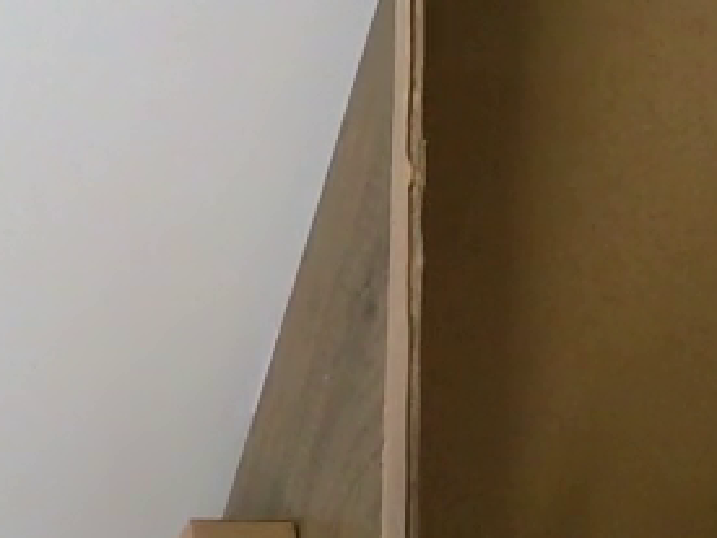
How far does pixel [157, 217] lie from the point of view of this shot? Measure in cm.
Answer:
59.5 centimetres
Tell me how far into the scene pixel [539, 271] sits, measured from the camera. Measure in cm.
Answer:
14.6 centimetres
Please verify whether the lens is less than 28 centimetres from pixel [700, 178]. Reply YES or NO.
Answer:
YES
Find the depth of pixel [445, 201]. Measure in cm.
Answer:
14.4 centimetres
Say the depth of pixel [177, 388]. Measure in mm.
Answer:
644 millimetres
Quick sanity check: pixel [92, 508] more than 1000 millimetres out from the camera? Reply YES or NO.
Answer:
NO
